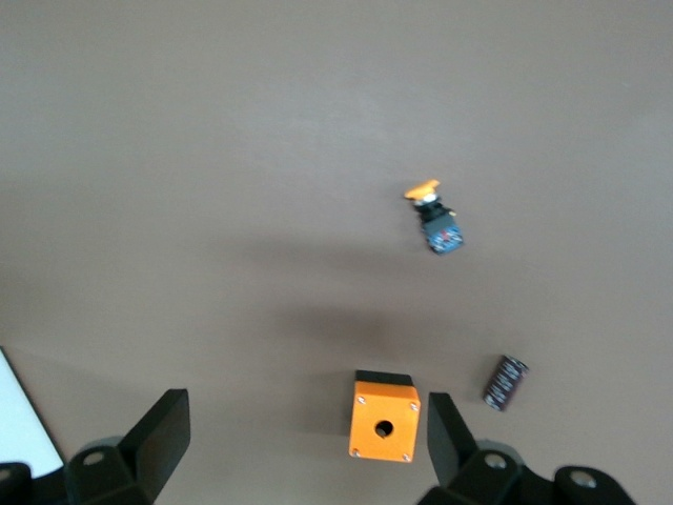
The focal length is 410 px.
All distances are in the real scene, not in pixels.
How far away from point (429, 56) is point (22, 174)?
495mm

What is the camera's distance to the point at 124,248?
493 millimetres

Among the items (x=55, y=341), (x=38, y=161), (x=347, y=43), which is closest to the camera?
(x=347, y=43)

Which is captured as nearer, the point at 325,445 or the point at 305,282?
the point at 305,282

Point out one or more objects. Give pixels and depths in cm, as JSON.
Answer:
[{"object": "cube", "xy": [385, 420], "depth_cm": 46.1}]

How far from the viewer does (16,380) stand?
523 mm

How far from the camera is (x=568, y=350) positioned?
497 mm

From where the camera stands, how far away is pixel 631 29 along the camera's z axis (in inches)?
17.11

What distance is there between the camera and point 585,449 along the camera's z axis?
1.701 feet

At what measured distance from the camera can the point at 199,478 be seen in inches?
21.43

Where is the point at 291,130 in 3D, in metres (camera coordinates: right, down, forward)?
(-0.054, -0.140, 0.464)

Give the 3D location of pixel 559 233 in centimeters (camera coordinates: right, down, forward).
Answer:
(25.8, -2.5, 47.3)

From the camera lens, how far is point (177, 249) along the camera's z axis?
1.613ft

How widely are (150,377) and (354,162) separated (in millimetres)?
375

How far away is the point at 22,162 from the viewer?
0.479 meters

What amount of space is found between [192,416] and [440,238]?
0.388 metres

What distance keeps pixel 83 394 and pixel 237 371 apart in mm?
209

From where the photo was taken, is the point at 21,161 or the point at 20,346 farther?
the point at 20,346
